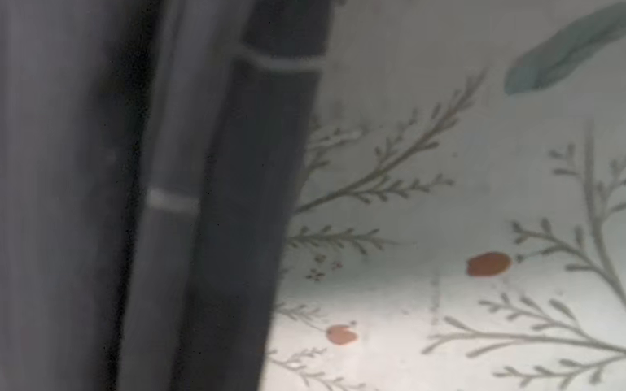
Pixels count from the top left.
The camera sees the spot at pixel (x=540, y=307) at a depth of 15.7 cm.
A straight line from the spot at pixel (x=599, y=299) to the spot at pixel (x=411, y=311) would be 3.8 cm long.
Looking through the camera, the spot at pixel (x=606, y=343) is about 15.9 cm away.
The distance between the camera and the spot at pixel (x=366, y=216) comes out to 15.1 cm.
